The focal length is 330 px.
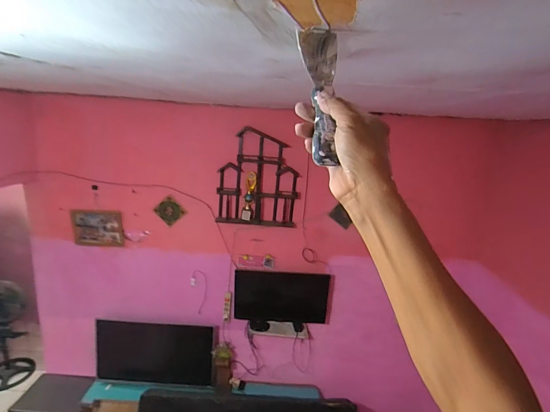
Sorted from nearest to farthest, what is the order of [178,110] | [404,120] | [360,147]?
[360,147] → [404,120] → [178,110]

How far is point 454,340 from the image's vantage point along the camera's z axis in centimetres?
26.7

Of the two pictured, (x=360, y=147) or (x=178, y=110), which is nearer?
(x=360, y=147)

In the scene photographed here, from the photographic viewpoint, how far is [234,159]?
2.468 metres

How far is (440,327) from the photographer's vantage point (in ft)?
0.896

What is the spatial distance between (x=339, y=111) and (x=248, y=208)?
2287 mm

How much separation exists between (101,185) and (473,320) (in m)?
2.845

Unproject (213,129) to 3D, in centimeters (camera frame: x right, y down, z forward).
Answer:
(-45.6, -56.1, 240.3)

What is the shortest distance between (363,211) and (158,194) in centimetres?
253.7

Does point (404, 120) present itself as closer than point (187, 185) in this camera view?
Yes

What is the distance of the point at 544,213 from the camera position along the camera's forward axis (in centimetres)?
124.9

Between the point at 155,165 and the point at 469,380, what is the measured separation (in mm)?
2561

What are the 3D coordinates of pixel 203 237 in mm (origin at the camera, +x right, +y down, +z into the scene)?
(-589, 260, 2694)

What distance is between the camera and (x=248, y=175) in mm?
2512

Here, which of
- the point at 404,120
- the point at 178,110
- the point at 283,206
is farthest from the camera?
the point at 283,206

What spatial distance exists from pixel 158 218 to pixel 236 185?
2.328ft

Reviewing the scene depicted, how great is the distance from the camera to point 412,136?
1.879m

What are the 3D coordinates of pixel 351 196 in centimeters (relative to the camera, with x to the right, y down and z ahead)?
(6.8, -0.8, 29.3)

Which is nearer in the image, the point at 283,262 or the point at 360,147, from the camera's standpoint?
the point at 360,147

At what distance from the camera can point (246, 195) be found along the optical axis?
8.403 ft

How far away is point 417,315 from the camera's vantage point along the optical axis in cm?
28.6

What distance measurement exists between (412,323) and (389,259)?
62mm

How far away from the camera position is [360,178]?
0.283m
